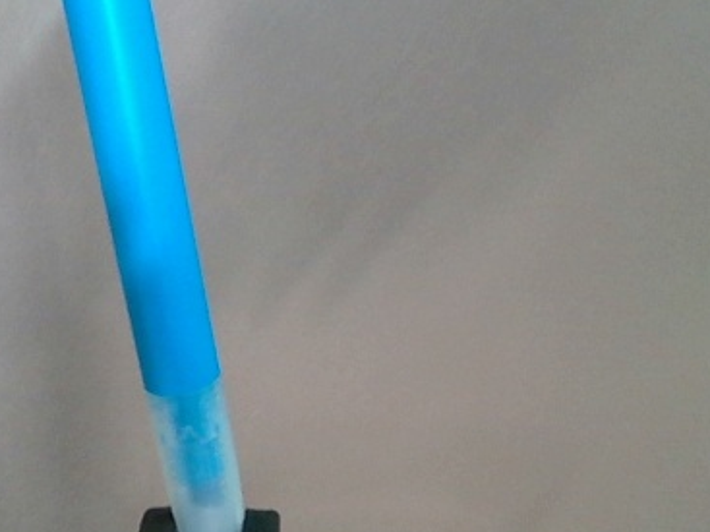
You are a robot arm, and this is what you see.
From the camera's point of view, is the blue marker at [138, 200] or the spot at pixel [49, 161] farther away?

the spot at pixel [49, 161]

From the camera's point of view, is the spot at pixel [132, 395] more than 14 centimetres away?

yep

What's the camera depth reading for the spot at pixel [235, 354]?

roughly 24.4 centimetres

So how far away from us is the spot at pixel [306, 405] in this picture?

roughly 25.9 centimetres

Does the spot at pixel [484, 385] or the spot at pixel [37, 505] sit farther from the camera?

the spot at pixel [484, 385]

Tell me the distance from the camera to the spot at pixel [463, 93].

roughly 25.7 centimetres

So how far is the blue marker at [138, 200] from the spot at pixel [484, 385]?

roughly 19.5 centimetres

